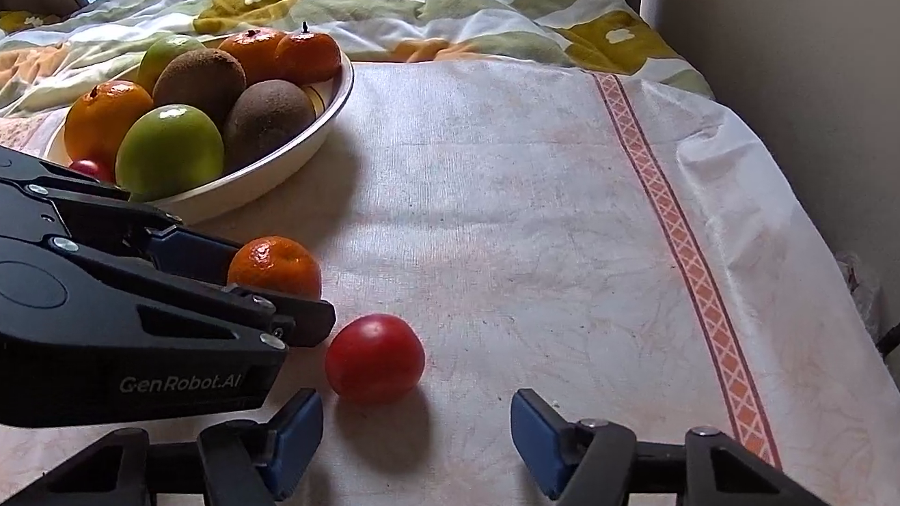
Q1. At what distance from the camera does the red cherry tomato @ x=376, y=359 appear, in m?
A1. I'd estimate 0.163 m.

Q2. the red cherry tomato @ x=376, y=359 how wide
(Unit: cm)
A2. 3.3 cm wide.

